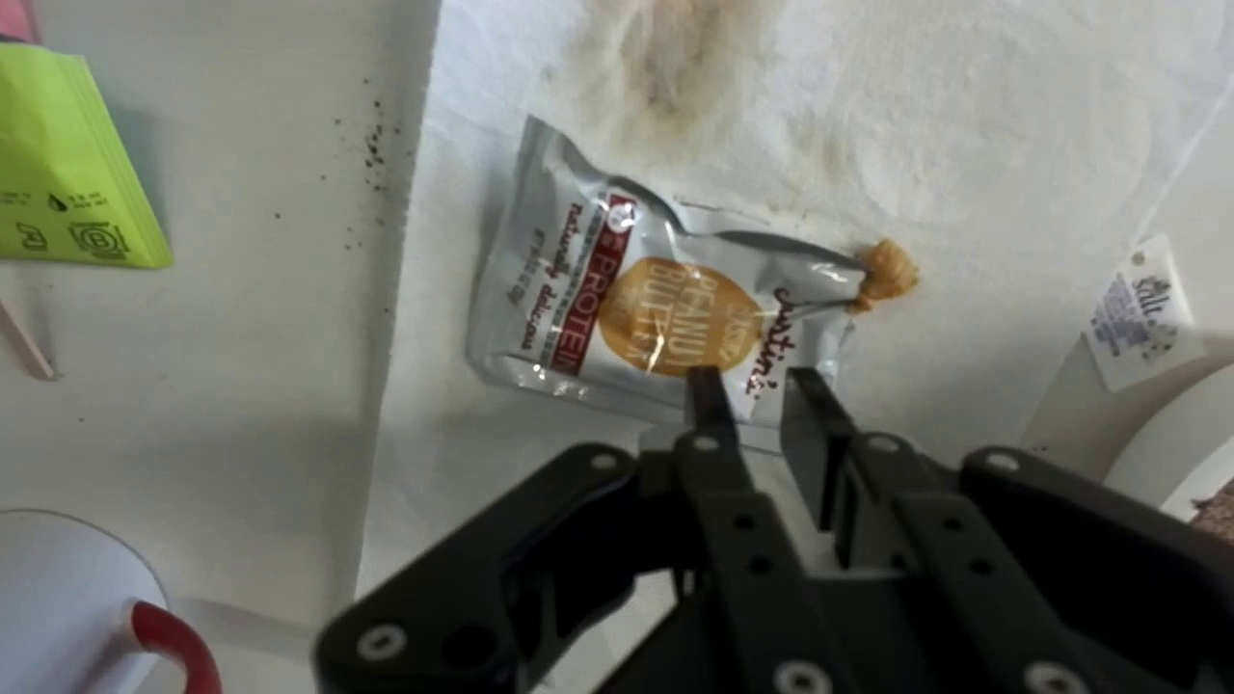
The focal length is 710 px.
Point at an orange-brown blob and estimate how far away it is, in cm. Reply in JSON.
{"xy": [890, 276], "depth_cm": 18.5}
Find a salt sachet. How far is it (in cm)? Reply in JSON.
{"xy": [1145, 318], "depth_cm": 19.1}
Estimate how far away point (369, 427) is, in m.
0.211
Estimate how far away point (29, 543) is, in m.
0.213
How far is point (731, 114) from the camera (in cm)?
17.3
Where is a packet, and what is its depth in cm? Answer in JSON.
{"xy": [665, 307], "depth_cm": 18.7}
